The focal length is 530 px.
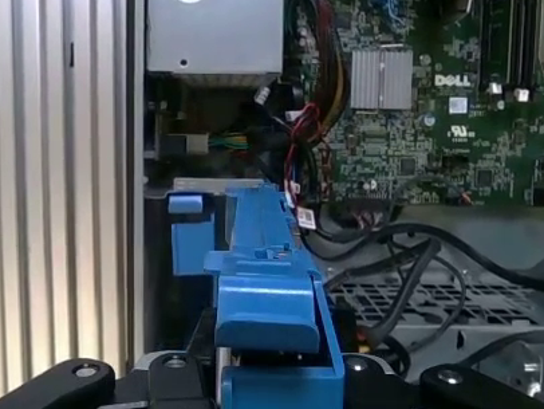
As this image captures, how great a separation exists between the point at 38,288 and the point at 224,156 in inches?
7.73

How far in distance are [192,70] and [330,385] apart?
16.9 cm

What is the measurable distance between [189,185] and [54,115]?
19.3cm

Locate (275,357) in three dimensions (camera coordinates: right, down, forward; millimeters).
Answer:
(0, 32, 116)

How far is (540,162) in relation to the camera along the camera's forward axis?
1.372ft

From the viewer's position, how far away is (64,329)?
412 mm

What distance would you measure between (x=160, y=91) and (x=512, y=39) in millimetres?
261

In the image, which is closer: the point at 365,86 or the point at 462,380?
the point at 462,380

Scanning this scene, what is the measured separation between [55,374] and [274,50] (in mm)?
177

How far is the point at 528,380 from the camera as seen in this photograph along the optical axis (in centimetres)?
28.6

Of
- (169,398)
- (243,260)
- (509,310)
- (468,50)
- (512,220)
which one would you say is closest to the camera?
(169,398)

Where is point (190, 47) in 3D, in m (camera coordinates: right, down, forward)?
(-0.037, -0.072, 0.237)

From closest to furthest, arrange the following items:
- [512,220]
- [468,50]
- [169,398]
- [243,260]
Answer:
[169,398], [243,260], [468,50], [512,220]

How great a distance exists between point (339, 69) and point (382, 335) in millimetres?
168

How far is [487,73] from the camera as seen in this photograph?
15.45 inches

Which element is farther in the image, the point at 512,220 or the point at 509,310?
the point at 512,220

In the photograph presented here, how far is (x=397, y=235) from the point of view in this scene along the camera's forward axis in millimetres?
425

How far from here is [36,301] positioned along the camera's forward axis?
1.339 feet

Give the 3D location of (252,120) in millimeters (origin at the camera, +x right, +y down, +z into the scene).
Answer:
(-14, -61, 383)

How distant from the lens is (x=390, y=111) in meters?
0.398

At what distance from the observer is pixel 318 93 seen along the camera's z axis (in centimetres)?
33.2

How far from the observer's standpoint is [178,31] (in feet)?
0.771

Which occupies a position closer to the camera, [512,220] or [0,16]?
[0,16]
